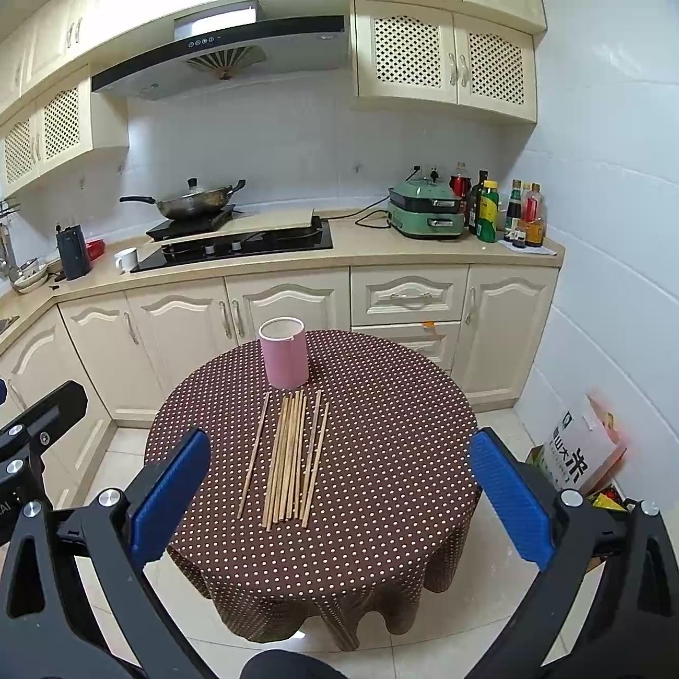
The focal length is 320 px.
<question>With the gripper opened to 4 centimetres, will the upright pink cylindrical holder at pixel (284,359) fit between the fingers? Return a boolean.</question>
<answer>False</answer>
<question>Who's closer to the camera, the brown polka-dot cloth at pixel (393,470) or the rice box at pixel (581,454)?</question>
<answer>The brown polka-dot cloth.</answer>
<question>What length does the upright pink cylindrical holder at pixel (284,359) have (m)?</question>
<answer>0.135 metres.</answer>
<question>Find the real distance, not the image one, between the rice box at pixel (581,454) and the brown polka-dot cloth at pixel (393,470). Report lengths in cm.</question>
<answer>69.4 centimetres.</answer>
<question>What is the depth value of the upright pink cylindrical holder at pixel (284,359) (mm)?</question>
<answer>537 millimetres.</answer>
